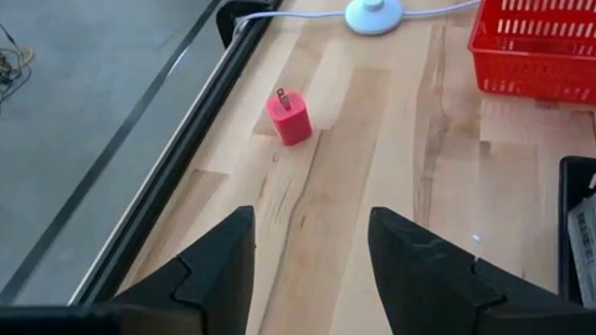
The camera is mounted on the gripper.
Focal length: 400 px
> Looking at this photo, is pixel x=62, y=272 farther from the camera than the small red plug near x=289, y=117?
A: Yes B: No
A
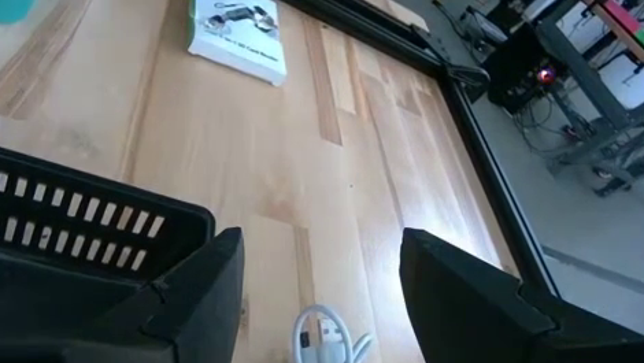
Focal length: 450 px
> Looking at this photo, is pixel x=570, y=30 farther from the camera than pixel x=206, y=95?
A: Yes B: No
A
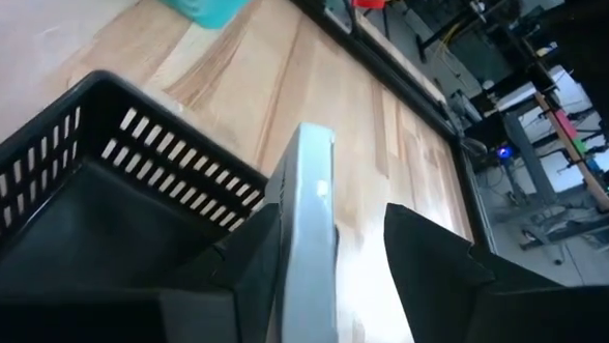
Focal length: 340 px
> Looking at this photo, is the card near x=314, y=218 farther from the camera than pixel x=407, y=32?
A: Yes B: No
B
